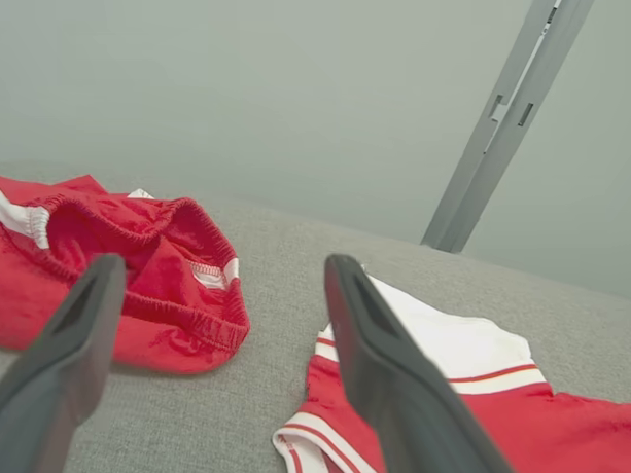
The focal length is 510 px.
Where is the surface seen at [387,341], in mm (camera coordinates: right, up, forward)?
(11, -17, 85)

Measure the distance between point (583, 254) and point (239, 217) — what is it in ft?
2.230

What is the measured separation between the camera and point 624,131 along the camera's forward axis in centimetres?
84.4

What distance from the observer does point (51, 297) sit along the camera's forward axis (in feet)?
0.864

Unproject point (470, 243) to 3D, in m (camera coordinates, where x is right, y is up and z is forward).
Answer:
(0.257, -0.012, 0.924)

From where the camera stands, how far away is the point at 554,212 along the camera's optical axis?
0.901 metres

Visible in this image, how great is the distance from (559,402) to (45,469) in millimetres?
367

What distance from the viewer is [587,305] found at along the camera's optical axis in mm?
563

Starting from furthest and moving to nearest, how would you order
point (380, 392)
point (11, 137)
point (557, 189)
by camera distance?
point (557, 189), point (11, 137), point (380, 392)

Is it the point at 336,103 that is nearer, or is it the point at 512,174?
the point at 336,103

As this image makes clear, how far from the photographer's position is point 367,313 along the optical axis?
0.303ft

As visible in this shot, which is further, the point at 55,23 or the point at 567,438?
the point at 55,23

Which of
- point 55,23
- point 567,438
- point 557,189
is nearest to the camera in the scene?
point 567,438

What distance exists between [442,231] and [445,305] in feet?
1.547

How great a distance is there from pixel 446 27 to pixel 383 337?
2.496ft

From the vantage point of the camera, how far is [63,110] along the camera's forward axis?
758 millimetres

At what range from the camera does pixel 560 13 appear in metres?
0.763

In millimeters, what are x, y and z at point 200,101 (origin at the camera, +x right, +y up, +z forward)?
(-179, 214, 773)

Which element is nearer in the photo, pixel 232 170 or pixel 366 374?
pixel 366 374

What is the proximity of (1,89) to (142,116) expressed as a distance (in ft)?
0.781

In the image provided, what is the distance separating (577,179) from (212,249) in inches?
27.68

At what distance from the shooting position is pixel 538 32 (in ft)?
2.540

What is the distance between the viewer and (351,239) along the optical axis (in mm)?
528
